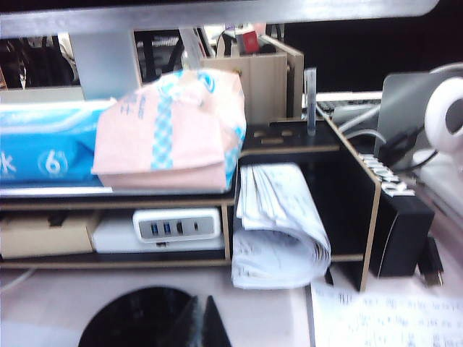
Let's figure out how wide the pink tissue pack at <172, 135> is. Answer in inches. Tell me briefly.

5.3 in or so.

